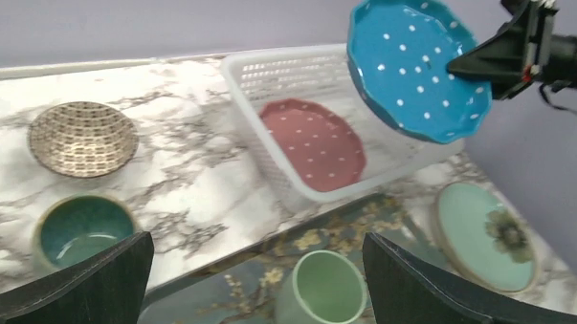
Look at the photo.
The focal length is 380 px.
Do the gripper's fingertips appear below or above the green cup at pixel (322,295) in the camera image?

above

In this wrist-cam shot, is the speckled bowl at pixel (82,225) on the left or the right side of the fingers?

left

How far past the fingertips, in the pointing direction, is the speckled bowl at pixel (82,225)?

roughly 15.2 cm

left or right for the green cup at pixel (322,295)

right

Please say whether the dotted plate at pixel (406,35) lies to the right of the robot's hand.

yes

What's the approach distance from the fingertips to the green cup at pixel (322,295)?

roughly 10.7 cm

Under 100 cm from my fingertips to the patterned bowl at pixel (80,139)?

yes

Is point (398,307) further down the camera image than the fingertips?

yes

